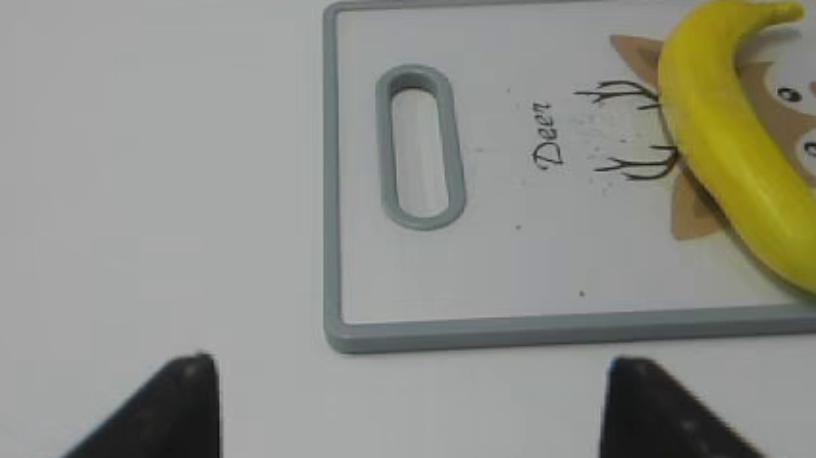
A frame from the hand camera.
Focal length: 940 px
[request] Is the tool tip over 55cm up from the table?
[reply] no
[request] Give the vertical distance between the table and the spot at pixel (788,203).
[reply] 3.8cm
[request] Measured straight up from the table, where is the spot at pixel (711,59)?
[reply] 4.0cm
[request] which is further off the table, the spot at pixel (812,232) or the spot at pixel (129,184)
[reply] the spot at pixel (812,232)
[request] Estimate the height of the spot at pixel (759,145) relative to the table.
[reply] 4.0cm
